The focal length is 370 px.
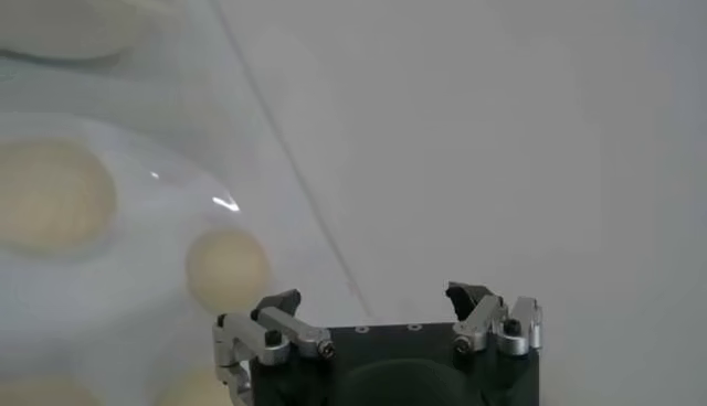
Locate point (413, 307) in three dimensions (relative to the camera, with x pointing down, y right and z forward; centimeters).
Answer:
(14.6, 8.5, 54.7)

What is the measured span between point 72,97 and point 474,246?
0.479 meters

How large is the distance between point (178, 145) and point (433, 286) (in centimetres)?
38.5

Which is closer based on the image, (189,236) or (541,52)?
(189,236)

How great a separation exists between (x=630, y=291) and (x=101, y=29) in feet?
2.206

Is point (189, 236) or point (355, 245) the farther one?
point (355, 245)

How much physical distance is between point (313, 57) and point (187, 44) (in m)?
0.184

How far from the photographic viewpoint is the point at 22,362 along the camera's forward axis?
0.222 m

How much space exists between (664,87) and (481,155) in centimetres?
19.5

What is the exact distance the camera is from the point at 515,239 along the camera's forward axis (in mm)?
470

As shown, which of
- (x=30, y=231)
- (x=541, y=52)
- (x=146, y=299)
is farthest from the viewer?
(x=541, y=52)

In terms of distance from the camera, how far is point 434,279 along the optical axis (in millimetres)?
525

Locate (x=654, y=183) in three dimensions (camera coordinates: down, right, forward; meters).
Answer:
(-0.029, 0.329, 0.398)

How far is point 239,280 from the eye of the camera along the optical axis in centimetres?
39.9

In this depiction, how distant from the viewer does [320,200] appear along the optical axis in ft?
1.900

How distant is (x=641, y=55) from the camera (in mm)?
382

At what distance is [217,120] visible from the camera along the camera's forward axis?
503mm

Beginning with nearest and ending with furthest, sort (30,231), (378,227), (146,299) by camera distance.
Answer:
1. (30,231)
2. (146,299)
3. (378,227)

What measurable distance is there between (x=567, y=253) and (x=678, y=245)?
10.9cm

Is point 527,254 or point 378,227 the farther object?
point 378,227

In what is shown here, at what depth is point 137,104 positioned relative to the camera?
0.399 m

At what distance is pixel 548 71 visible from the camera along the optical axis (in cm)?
42.0

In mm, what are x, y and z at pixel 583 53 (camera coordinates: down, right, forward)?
(-175, 254, 403)
